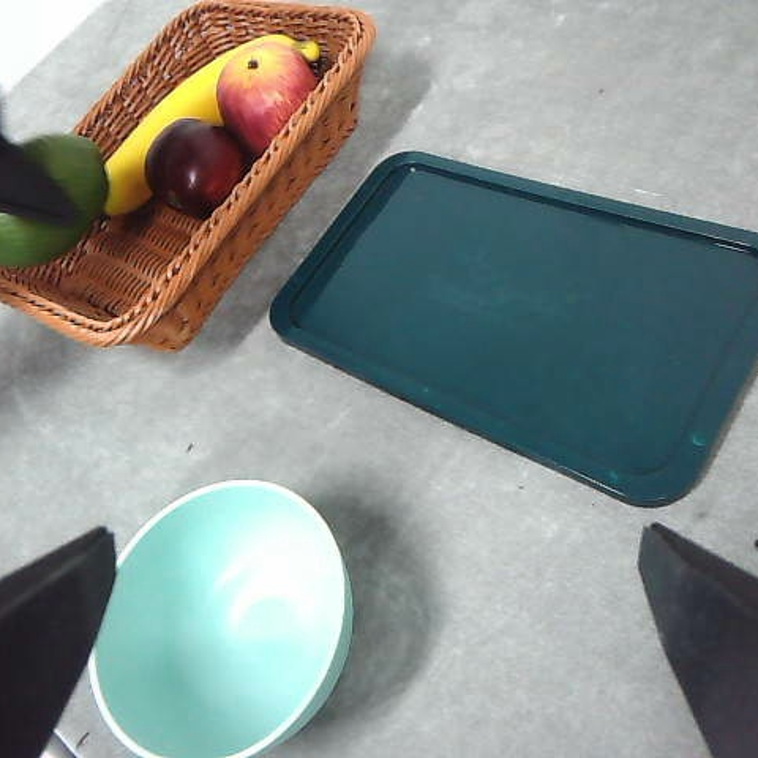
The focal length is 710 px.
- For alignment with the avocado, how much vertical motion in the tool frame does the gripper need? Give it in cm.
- 3.2 centimetres up
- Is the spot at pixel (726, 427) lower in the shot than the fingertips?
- no
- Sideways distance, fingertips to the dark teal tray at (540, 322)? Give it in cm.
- 8.9 centimetres right
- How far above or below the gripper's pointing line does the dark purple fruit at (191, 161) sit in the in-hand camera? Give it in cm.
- 3.4 centimetres up
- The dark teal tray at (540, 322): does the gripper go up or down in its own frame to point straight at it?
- down
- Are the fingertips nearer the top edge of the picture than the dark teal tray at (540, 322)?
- no
